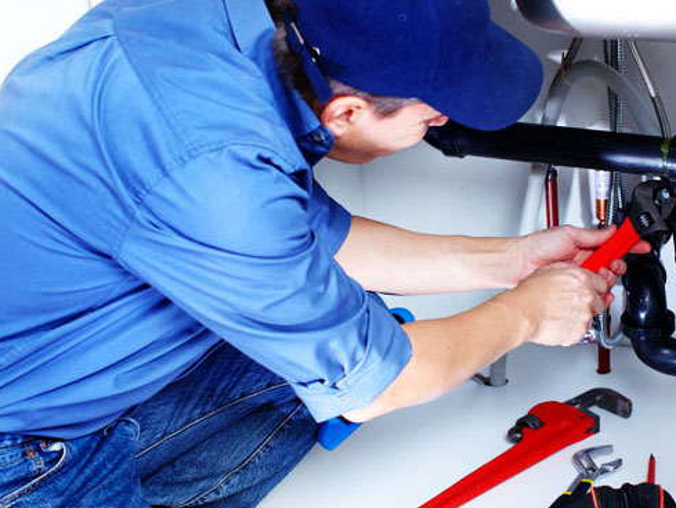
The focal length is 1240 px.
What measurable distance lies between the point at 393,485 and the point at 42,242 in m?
0.66

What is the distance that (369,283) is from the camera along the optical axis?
1.49 meters

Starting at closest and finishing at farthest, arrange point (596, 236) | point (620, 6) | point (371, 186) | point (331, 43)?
1. point (331, 43)
2. point (620, 6)
3. point (596, 236)
4. point (371, 186)

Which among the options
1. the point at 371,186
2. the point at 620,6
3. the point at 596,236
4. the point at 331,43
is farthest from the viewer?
the point at 371,186

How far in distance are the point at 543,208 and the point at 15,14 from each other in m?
0.84

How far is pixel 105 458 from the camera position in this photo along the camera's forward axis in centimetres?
128

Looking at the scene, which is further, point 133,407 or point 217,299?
point 133,407

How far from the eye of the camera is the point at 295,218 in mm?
1019

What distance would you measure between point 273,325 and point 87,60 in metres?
0.27

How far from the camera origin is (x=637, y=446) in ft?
5.21

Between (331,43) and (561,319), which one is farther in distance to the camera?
(561,319)

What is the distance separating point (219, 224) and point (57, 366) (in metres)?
0.28

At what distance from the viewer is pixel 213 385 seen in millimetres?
1501

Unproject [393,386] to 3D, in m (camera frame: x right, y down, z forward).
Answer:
(0.05, 0.12, 1.13)

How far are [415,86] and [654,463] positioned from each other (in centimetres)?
73

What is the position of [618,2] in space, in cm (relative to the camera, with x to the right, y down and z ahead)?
(27, -25, 120)

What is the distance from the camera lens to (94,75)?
1040mm

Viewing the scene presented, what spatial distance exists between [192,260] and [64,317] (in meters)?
0.19

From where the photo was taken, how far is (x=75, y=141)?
1048mm

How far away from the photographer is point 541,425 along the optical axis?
161 centimetres

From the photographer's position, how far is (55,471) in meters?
1.22

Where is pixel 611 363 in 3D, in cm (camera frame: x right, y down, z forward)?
(41, 16, 184)

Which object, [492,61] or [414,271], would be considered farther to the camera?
[414,271]
